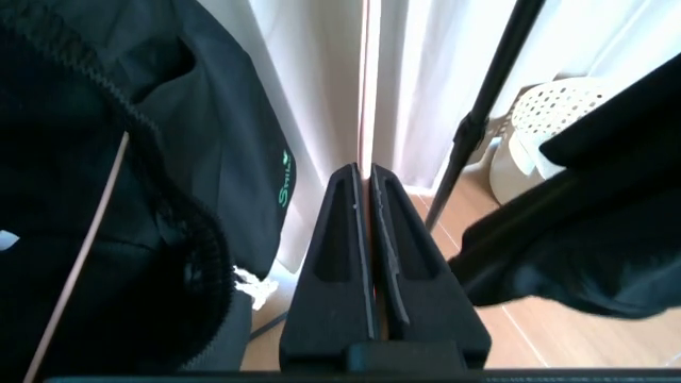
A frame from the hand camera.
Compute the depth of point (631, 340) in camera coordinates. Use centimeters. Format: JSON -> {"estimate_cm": 102.1}
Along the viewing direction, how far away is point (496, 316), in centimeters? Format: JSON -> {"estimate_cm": 108.1}
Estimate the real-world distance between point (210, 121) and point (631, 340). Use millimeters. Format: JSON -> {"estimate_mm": 1303}
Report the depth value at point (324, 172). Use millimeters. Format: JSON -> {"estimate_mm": 727}
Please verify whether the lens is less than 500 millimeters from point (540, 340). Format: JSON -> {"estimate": false}
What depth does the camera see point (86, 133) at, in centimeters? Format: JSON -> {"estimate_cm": 24.0}
